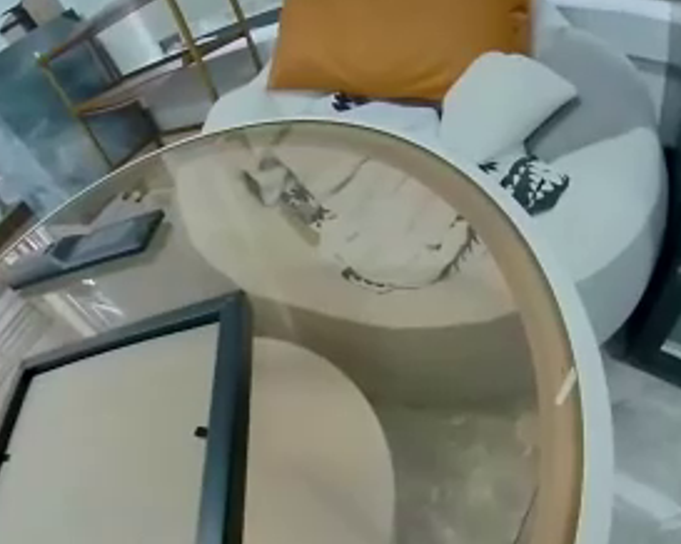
Looking at this photo, is the spot at pixel (163, 190) farther from the camera than the spot at pixel (125, 116)? Answer: no
Looking at this photo, is the spot at pixel (175, 507) farther from the camera than the spot at pixel (487, 490)? Answer: no
Looking at this photo, is the spot at pixel (225, 185) farther from the camera than the spot at pixel (6, 240)? Answer: no
How far would I have to move to get from the spot at pixel (163, 190) to the spot at pixel (125, 116) in a straight line? Answer: Roughly 131.9 centimeters.
